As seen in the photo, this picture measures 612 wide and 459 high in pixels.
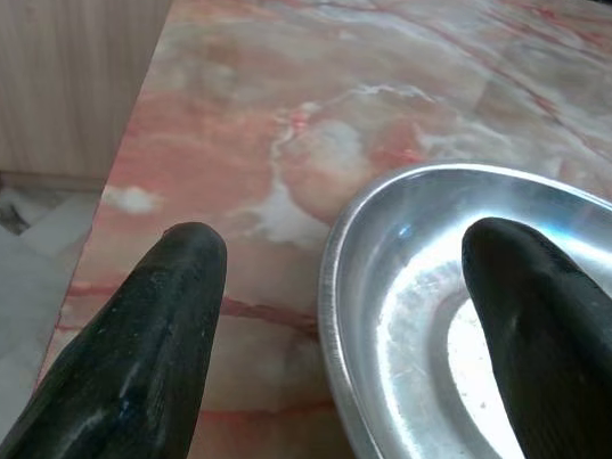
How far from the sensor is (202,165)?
0.689 ft

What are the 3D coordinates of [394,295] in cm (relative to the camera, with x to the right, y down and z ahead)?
(3.3, 2.4, 16.9)

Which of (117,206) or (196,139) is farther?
(196,139)

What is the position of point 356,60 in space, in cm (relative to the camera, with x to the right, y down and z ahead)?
(3.7, -12.5, 34.0)

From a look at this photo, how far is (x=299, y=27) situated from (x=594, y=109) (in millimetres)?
254

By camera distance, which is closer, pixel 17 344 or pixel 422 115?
pixel 422 115

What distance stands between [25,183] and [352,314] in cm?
123.7

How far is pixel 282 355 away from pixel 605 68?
510mm

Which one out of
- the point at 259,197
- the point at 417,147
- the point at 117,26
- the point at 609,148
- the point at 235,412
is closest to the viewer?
the point at 235,412

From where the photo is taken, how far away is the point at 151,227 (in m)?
0.176

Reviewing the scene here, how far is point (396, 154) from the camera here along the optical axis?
253 mm

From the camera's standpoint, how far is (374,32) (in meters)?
0.396

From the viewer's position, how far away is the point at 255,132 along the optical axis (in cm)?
23.9

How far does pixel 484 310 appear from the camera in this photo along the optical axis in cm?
9.2

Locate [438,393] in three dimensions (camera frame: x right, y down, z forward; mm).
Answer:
(42, 52, 147)

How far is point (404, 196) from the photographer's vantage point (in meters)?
0.176

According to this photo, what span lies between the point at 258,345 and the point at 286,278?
0.102 ft

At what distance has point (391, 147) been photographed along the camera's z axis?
0.843ft

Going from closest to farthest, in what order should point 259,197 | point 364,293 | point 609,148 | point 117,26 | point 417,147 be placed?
point 364,293, point 259,197, point 417,147, point 609,148, point 117,26

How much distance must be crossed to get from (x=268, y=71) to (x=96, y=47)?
76.3 cm

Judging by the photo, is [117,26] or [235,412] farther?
[117,26]

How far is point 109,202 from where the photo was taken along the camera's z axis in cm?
18.2

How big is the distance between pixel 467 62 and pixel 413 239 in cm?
27.9
